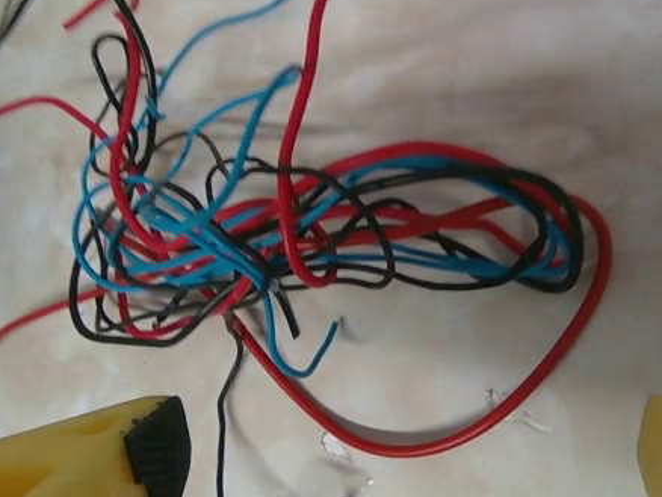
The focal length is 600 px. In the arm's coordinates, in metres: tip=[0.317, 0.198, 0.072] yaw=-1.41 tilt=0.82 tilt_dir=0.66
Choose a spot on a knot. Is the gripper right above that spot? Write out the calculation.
Knot: at (259, 242)
Where the gripper would land: (522, 398)
Offset right in the image ≈ -0.064 m
Offset up in the image ≈ 0.040 m
Image right, in the arm's axes = (cos(yaw), sin(yaw)) = (cos(-1.41), sin(-1.41)) = (0.160, -0.987)
Image up, in the arm's axes = (-sin(yaw), cos(yaw)) = (0.987, 0.160)
Move = offset right · image right + offset up · image up = -0.064 · (0.160, -0.987) + 0.040 · (0.987, 0.160) = (0.029, 0.070) m
New position = tip + move = (0.317, 0.198) + (0.029, 0.070) = (0.346, 0.268) m
Distance to move = √(0.029² + 0.070²) = 0.076 m
Lined up (within 0.02 m)? 0.076 ≥ 0.02, so no
